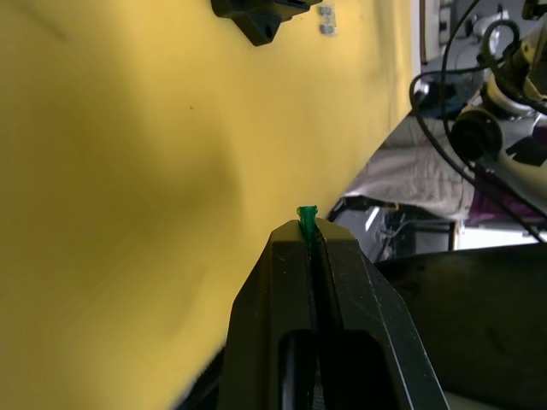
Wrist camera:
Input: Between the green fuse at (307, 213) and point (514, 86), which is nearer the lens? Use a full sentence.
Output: Of point (514, 86) and the green fuse at (307, 213), the lower depth value goes to the green fuse at (307, 213).
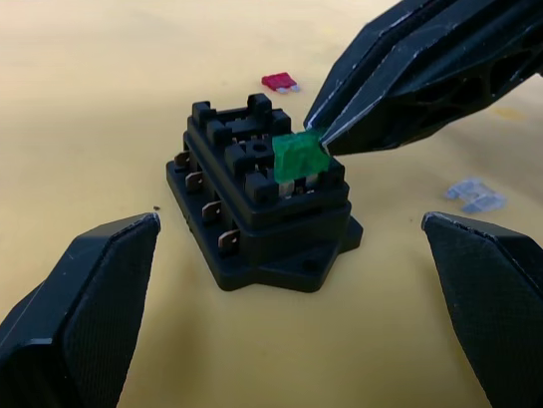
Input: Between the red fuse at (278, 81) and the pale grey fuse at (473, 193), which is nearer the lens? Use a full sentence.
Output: Of the pale grey fuse at (473, 193) and the red fuse at (278, 81), the lower depth value goes to the pale grey fuse.
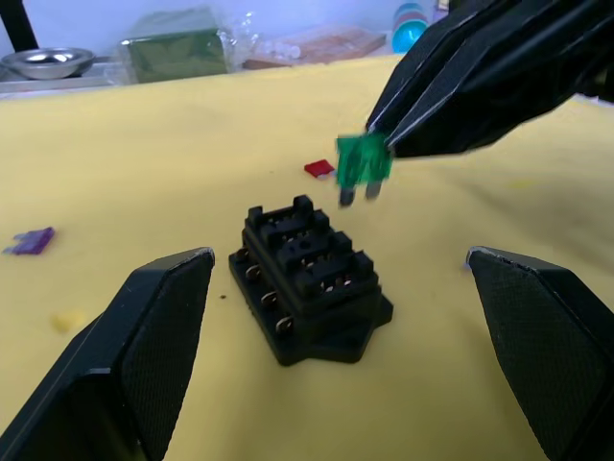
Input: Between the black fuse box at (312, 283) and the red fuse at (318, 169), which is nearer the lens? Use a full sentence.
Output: Of the red fuse at (318, 169) and the black fuse box at (312, 283), the lower depth value goes to the black fuse box.
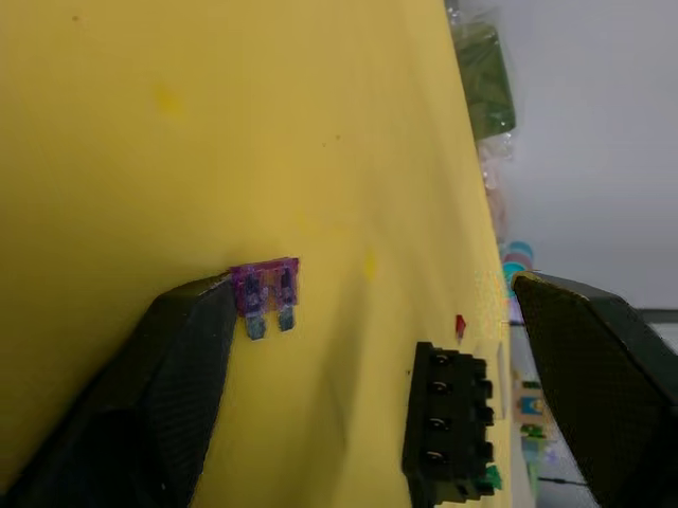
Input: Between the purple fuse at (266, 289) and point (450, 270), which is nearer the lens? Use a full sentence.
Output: Of point (450, 270) and the purple fuse at (266, 289), the lower depth value goes to the purple fuse at (266, 289).
